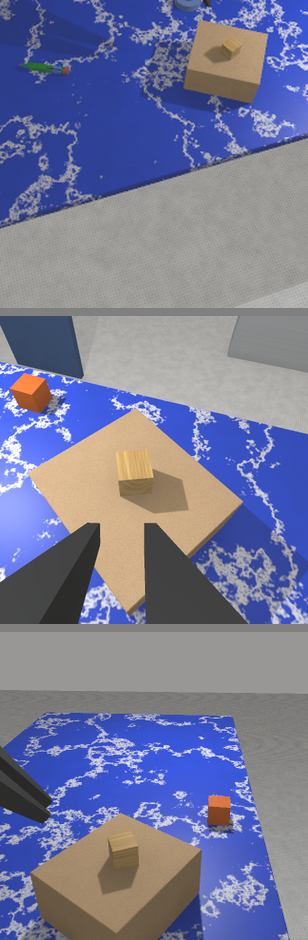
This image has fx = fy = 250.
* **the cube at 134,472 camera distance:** 22.6 cm.
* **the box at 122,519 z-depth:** 23.5 cm.
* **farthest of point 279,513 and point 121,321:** Point 121,321.
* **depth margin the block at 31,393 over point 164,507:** 13.0 cm.
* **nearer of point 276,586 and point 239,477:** Point 276,586.
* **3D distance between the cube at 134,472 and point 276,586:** 20.9 cm.
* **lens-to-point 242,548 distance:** 30.9 cm.
